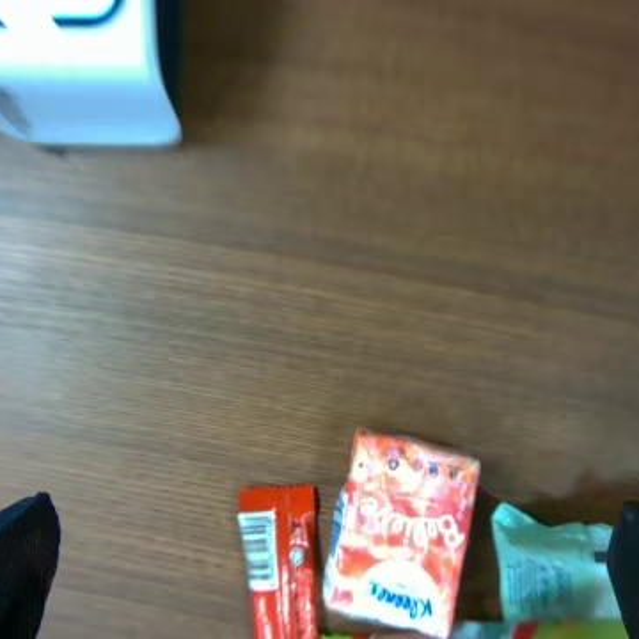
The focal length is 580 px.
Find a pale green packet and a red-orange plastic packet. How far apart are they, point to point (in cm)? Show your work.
Pale green packet: at (549, 556), depth ≈ 23.5 cm
Red-orange plastic packet: at (277, 506), depth ≈ 25.8 cm
Offset across the image ≈ 11.4 cm
Depth offset = 25.8 − 23.5 = 2.3 cm
Total distance = √(offset across the image² + depth offset²) = √(11.4² + 2.3²) = 11.6 cm
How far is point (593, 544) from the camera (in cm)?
23.8
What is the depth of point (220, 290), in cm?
27.4
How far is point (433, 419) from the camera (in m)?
0.267
